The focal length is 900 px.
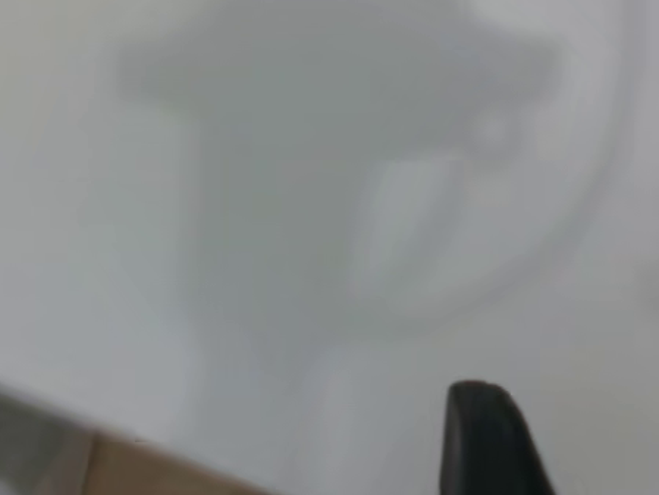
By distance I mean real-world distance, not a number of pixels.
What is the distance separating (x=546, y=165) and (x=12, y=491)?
663mm

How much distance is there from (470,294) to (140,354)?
141mm

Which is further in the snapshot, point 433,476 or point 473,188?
point 433,476

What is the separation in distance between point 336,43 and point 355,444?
0.559ft

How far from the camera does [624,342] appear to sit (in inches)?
14.83

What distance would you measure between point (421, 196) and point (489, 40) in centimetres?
6.4

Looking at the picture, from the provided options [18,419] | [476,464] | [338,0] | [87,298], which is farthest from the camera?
[18,419]

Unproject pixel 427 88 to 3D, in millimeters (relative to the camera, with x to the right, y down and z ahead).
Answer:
(38, -61, 346)

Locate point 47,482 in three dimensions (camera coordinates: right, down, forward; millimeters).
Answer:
(-297, 248, 942)

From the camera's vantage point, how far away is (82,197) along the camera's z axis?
1.182 ft

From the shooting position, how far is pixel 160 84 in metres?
0.347

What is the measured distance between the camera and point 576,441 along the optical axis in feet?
1.280

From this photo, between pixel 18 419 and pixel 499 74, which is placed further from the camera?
pixel 18 419

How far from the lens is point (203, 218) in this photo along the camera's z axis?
362 mm

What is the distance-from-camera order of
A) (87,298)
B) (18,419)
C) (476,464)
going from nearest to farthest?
(476,464), (87,298), (18,419)

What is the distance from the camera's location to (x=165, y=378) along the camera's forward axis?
0.383 m

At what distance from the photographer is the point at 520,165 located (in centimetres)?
35.5

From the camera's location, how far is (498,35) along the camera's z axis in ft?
1.116

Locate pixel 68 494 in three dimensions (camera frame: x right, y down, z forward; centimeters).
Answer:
(-31.5, 29.8, 108.0)

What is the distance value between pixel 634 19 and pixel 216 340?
0.673 ft

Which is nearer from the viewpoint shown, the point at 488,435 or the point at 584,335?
the point at 488,435

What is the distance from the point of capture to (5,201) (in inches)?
14.21
